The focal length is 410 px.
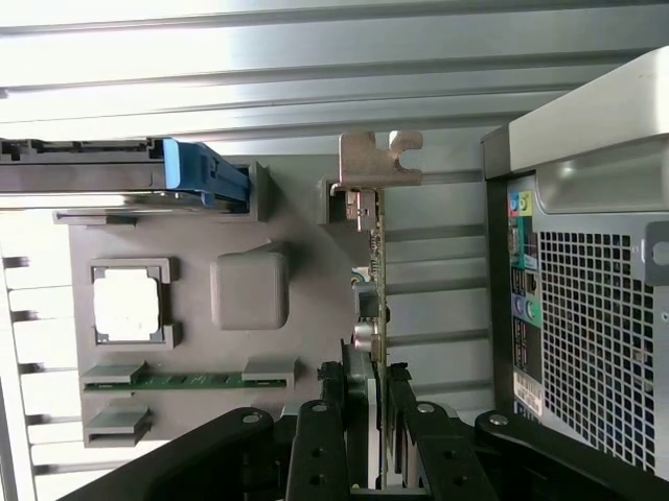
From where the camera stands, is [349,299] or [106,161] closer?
[106,161]

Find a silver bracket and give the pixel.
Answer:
(374, 167)

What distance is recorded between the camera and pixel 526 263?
10.44 inches

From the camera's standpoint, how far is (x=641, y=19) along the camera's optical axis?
11.57 inches

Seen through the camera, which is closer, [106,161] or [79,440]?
[106,161]

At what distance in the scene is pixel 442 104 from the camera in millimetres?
295

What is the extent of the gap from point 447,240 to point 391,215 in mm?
46

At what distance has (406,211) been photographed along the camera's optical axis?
301mm

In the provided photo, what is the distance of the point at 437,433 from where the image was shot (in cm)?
9.3

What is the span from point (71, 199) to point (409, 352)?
0.24 metres

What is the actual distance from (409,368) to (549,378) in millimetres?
97

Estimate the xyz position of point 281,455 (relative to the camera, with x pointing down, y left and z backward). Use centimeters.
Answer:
(4.9, 1.3, -10.1)

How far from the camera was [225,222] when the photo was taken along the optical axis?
281mm

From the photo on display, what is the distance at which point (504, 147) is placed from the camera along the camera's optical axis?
0.830 ft

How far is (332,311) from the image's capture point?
0.30 metres

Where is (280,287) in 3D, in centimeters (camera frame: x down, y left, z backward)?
(1.2, 2.0, -15.8)

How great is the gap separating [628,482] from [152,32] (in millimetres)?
345

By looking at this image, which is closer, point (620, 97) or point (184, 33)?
point (620, 97)

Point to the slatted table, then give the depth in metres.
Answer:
(314,63), 0.291 metres
